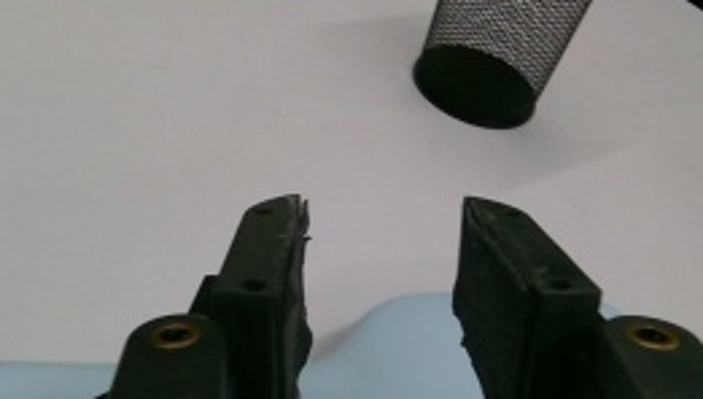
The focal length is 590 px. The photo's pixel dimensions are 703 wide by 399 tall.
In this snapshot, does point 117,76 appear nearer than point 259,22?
Yes

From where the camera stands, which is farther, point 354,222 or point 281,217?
point 354,222

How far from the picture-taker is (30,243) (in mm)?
227

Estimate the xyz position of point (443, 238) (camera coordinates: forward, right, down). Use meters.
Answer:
(0.286, 0.045, 0.019)

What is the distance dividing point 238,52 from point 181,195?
12.8 centimetres

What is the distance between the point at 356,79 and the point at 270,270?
0.986 ft

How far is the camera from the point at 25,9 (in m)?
0.340

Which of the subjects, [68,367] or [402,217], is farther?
[402,217]

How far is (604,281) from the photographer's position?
0.955 ft

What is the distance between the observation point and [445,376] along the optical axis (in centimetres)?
18.3

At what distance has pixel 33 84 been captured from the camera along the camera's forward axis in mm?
295

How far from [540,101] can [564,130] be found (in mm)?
32

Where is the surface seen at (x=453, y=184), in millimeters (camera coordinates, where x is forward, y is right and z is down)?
(318, 55, -8)

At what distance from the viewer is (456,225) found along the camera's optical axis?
0.296 meters

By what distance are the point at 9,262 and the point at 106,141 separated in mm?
80

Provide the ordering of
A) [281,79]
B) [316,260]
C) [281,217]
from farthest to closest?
[281,79], [316,260], [281,217]

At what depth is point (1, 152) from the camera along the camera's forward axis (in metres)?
0.258

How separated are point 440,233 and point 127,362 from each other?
0.233 meters

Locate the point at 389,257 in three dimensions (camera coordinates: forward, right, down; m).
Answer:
(0.268, 0.017, 0.027)

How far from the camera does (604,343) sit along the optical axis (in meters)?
0.072

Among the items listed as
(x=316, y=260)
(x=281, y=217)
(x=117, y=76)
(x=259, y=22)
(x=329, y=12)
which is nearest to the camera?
(x=281, y=217)

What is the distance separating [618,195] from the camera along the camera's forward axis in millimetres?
347

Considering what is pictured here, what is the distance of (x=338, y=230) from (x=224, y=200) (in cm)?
5.4
